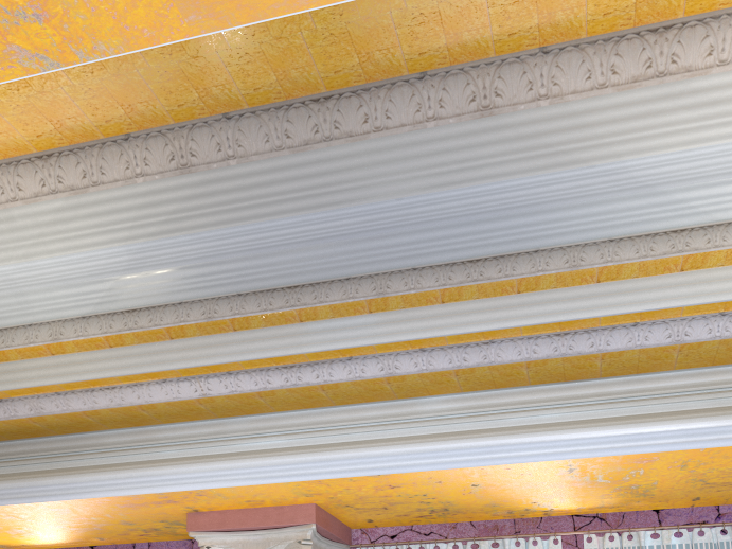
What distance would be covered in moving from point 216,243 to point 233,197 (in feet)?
1.08

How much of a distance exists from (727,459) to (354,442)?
2343mm

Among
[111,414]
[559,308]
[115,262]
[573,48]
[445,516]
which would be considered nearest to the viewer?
[573,48]

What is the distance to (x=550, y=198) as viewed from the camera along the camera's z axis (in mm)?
5257

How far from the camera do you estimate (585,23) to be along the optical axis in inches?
192

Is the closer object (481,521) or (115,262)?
(115,262)

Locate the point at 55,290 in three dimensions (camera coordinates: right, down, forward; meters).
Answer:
(-2.00, 0.10, 5.97)

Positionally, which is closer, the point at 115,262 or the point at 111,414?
the point at 115,262

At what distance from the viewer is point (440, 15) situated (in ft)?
15.7

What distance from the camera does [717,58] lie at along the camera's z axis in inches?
191

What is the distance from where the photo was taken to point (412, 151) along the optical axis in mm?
5188

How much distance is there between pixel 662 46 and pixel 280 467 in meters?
3.21

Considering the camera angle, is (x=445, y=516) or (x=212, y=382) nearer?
(x=212, y=382)

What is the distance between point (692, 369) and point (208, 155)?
320 centimetres

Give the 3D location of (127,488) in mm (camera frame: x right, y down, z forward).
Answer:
(-1684, 1458, 6215)

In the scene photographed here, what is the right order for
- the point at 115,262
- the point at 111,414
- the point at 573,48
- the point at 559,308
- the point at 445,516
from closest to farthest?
the point at 573,48 < the point at 559,308 < the point at 115,262 < the point at 111,414 < the point at 445,516

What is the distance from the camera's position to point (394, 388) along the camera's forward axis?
6008 millimetres

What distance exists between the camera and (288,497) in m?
6.40

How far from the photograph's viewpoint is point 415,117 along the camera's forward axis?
16.9ft

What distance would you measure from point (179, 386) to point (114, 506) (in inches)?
49.8

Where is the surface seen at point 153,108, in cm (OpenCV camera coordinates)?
(-116, -86, 530)

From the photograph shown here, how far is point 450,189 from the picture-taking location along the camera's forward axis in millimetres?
5178

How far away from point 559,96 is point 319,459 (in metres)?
2.54
